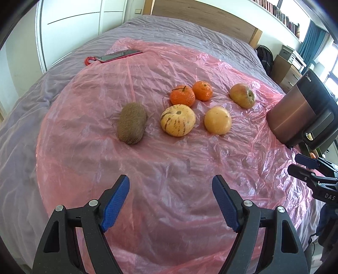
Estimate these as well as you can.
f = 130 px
I'd like to know the distance between the pink plastic sheet at (169, 168) and the brown kiwi at (131, 123).
Options: 8.2 centimeters | 11.9 centimeters

8.2 centimeters

I'd like to know the distance between the apple at (242, 95) and the red phone at (118, 55).
Options: 22.3 centimeters | 39.4 centimeters | 69.8 centimeters

39.4 centimeters

I'd like to know the distance between the striped yellow melon at (178, 120) and the surface at (148, 78).
Options: 9.7 centimeters | 19.3 centimeters | 6.8 centimeters | 13.7 centimeters

13.7 centimeters

I'd like to know the distance between the surface at (205, 185) and the surface at (266, 82).
Options: 19.7 centimeters | 158.1 centimeters | 39.4 centimeters | 78.9 centimeters

78.9 centimeters

I'd like to know the distance between the surface at (201, 100) and the surface at (152, 76).
Options: 8.0 centimeters | 12.1 centimeters

12.1 centimeters

